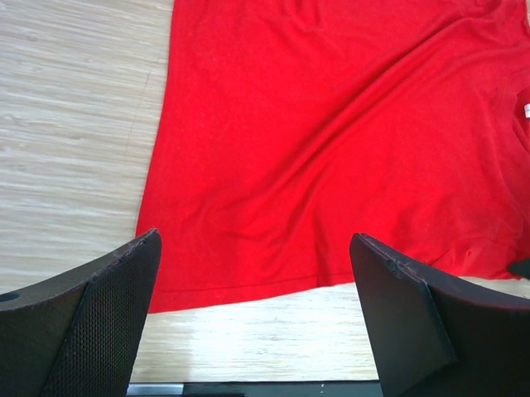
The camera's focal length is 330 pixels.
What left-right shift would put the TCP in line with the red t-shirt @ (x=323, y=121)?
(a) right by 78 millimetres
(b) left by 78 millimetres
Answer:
a
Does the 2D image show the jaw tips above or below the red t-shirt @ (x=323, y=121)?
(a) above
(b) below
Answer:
b
